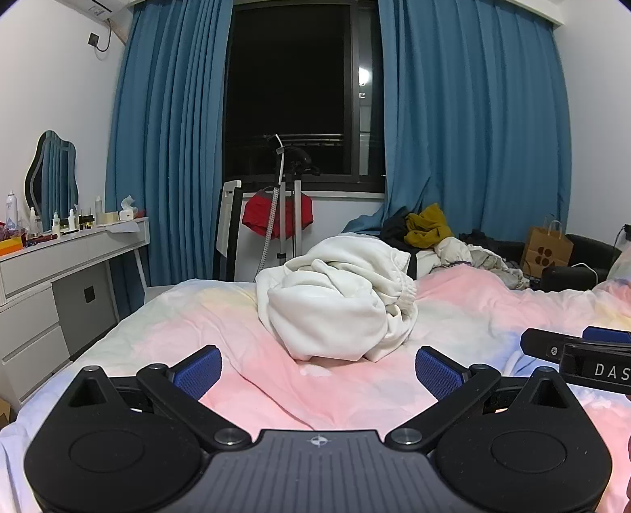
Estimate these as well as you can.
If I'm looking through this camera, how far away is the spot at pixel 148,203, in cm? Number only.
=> 184.8
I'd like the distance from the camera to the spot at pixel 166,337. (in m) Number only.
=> 0.563
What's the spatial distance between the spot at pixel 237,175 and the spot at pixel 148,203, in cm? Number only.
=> 66.7
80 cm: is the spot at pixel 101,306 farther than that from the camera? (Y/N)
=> Y
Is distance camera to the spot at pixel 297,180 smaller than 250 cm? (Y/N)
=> Y
